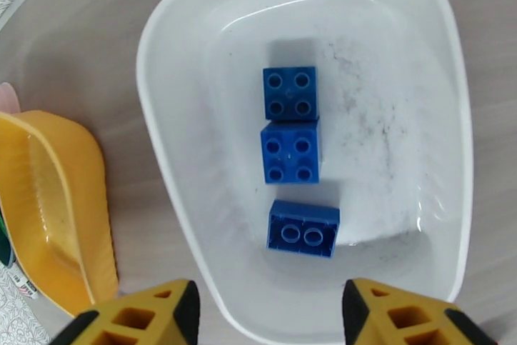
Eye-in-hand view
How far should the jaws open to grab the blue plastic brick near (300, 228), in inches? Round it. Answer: 2 in.
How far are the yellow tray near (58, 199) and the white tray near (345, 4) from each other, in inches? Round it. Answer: 14 in.
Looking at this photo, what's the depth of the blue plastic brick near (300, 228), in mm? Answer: 197 mm.
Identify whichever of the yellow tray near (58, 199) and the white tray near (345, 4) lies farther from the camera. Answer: The yellow tray.
